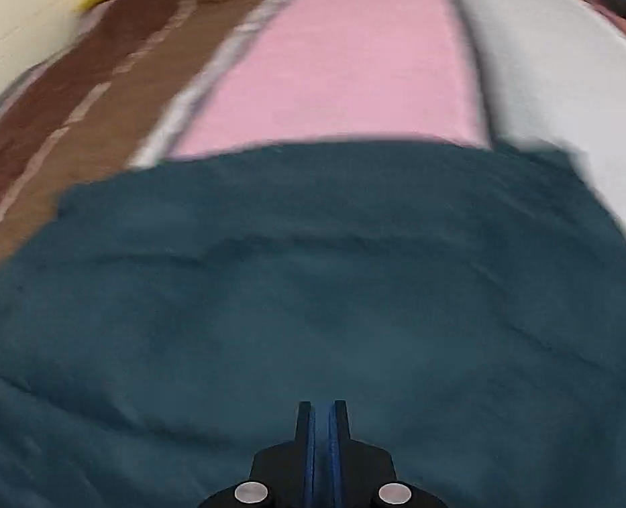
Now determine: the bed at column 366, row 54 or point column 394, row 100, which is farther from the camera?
Farther: the bed at column 366, row 54
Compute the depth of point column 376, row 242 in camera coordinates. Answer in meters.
Estimated at 0.247 meters.
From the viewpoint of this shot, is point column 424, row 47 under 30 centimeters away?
no
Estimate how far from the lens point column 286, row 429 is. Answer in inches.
Roughly 7.1 inches from the viewpoint.
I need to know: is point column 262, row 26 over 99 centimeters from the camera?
no
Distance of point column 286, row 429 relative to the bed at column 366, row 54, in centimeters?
Roughly 49.7 centimeters in a straight line.
